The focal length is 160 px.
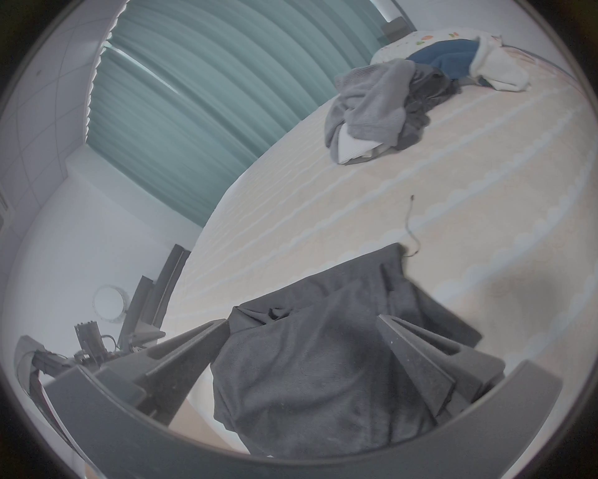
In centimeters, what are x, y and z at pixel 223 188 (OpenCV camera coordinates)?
(-92.8, -62.7, 182.7)

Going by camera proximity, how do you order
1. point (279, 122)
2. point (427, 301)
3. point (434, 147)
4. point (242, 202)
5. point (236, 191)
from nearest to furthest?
point (427, 301) → point (434, 147) → point (242, 202) → point (236, 191) → point (279, 122)

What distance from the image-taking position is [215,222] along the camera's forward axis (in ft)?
3.087

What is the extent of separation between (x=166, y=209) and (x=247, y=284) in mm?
2686

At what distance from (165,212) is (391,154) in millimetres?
2862

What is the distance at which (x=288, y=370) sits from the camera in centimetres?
13.4

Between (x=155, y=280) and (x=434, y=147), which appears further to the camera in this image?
(x=155, y=280)

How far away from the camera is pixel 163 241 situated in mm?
2010

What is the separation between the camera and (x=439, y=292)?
10.4 centimetres

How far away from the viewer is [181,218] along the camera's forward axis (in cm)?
222.0

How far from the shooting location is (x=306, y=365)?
125 millimetres

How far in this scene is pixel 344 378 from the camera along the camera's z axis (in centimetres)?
10.1

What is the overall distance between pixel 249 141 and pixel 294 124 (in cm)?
46.9

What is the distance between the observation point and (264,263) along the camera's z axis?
0.306 meters

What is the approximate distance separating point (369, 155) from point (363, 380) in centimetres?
29.7

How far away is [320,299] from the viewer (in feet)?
0.554

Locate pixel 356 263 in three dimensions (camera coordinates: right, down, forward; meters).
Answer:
(0.060, 0.025, 0.163)

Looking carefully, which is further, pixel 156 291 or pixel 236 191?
pixel 156 291

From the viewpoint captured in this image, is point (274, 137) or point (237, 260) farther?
point (274, 137)

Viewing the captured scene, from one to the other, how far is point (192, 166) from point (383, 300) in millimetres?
2164

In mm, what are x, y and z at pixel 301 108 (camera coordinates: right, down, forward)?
(22, -1109, 1137)

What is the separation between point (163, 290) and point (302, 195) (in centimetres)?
243.4

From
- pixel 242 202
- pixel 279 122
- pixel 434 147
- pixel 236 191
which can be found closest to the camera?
pixel 434 147
